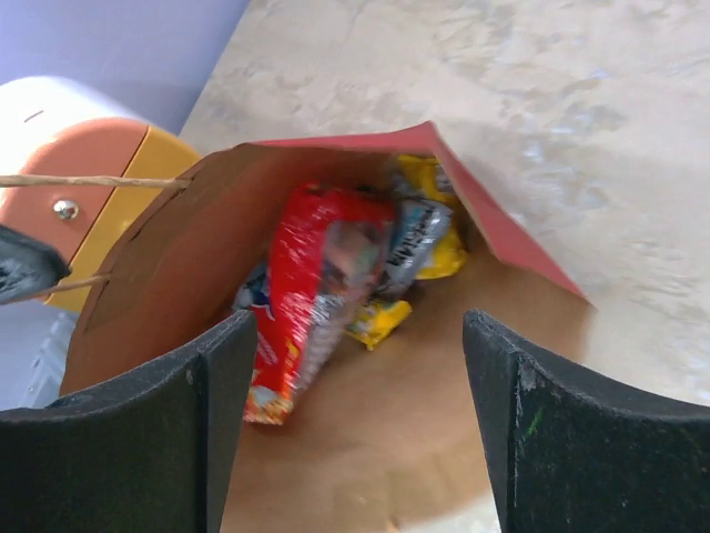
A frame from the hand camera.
i need the depth for the surface at (579, 281)
Give it in mm. A rough figure will do.
=> 407 mm.
Who's closer to the camera, the surface at (200, 343) or the spot seen at (416, 235)?
=> The surface at (200, 343).
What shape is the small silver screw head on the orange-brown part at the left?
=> Round
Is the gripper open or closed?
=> The gripper is open.
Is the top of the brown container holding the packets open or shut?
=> Open
The surface at (160, 393) — depth (mm)? A rough figure will do.
=> 80 mm.
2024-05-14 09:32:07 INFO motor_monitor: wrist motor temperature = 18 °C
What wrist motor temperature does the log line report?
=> The log line reports a wrist motor temperature of 18 °C.
